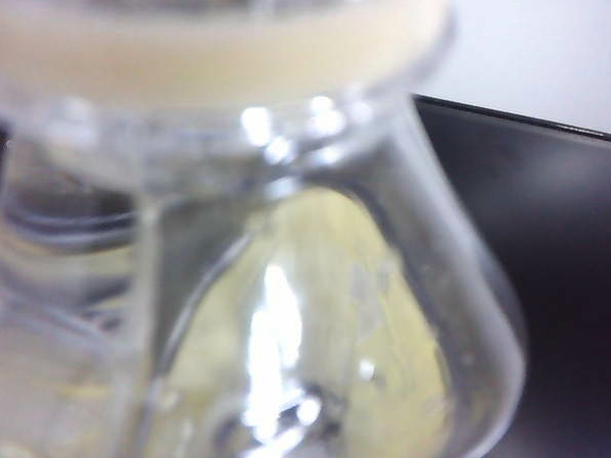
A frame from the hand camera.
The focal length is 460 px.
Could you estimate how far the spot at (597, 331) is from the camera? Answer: 17.6 cm
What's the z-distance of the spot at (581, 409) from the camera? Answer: 17.4 cm
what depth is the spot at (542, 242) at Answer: 18.2 cm
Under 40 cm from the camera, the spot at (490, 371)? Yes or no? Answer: yes
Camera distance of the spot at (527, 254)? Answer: 18.2 cm
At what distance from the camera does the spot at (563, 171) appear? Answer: 18.3 cm
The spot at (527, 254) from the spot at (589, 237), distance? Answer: 2.4 cm
